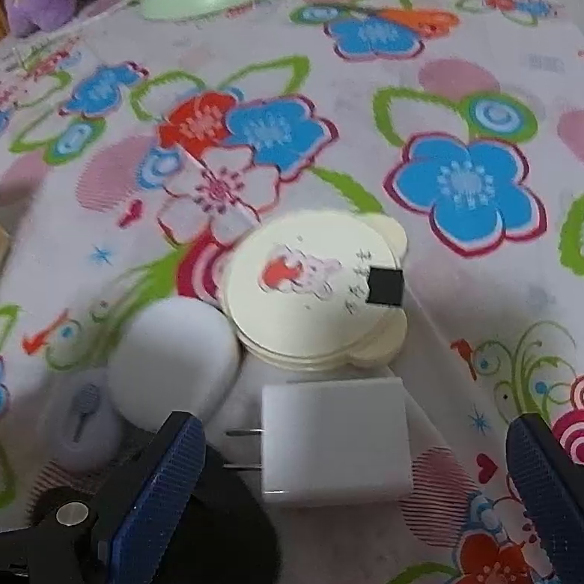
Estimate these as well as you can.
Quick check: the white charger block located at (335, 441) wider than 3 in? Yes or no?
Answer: no
